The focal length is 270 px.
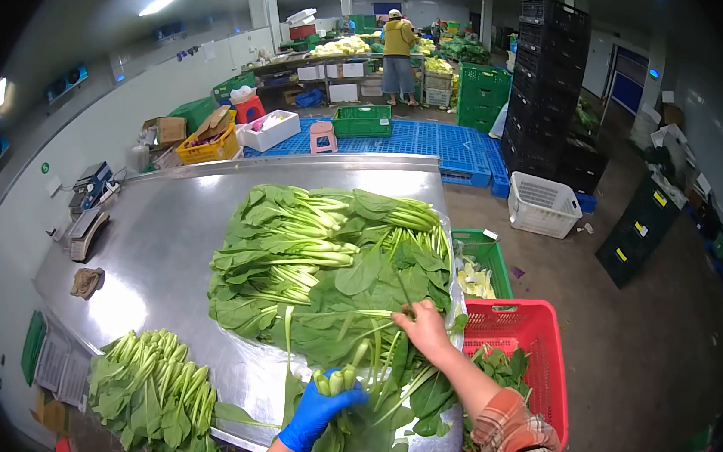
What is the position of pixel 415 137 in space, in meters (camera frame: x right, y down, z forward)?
(0.562, -0.931, 2.639)

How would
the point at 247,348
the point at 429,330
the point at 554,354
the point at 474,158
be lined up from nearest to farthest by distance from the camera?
the point at 429,330 < the point at 247,348 < the point at 554,354 < the point at 474,158

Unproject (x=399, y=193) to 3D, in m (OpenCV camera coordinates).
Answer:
(0.139, -0.117, 0.954)

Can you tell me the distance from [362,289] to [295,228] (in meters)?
0.213

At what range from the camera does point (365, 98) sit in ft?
13.541

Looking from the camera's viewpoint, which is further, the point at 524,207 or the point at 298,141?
the point at 298,141

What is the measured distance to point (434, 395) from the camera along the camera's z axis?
47.7 centimetres

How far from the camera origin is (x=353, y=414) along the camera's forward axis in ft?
1.121

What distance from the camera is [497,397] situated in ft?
0.946

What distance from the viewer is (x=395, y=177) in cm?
103.7

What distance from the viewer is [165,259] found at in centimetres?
81.7

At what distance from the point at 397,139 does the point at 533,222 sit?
156.7cm

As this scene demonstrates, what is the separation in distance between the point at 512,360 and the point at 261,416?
961 millimetres

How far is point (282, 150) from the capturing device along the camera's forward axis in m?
2.662

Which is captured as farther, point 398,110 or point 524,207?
point 398,110

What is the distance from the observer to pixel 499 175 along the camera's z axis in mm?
2142

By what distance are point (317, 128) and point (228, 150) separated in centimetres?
89.9

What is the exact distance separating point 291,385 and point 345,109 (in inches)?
115.80

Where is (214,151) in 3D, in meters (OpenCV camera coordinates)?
(-1.322, -0.680, 2.046)

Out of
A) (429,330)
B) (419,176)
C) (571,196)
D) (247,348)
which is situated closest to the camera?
(429,330)

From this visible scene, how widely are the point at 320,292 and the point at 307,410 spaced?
27.0 cm

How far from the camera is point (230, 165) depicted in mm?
1232

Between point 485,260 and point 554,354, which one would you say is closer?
point 554,354
